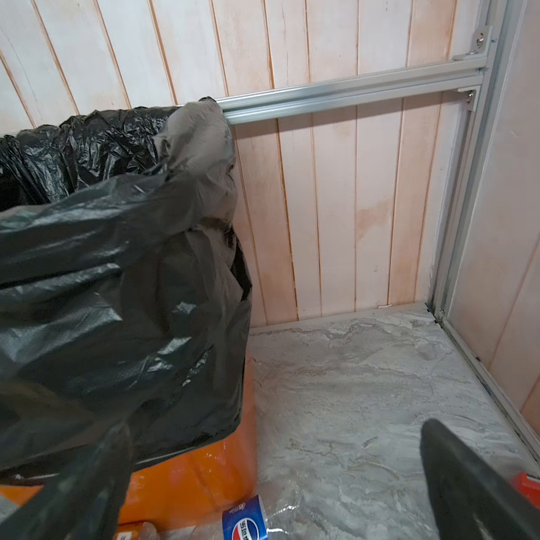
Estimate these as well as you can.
### lateral offset of the black bag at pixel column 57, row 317 from the gripper fingers?
1) left by 0.110 metres
2) right by 0.110 metres
1) left by 0.110 metres

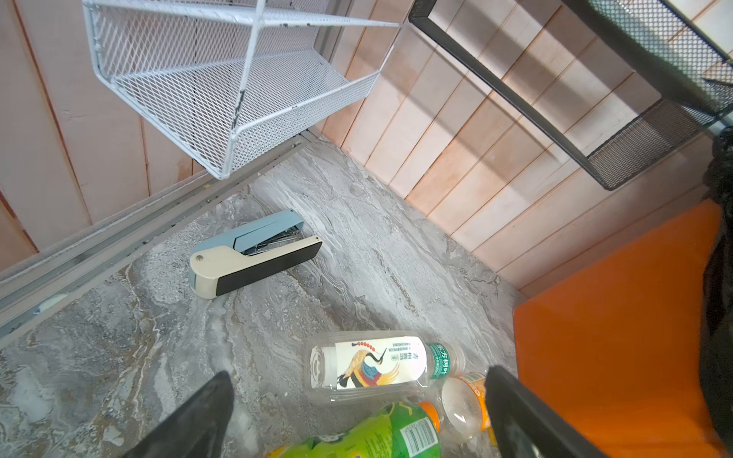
### lateral offset of the white-capped bottle at pixel column 360, row 365 from the gripper fingers?
right by 0.003 metres

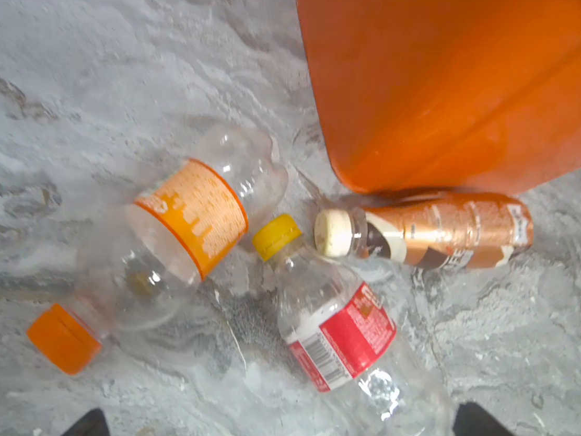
### lateral offset of the yellow cap at pixel column 279, row 233 from the gripper fingers?
right by 0.001 metres

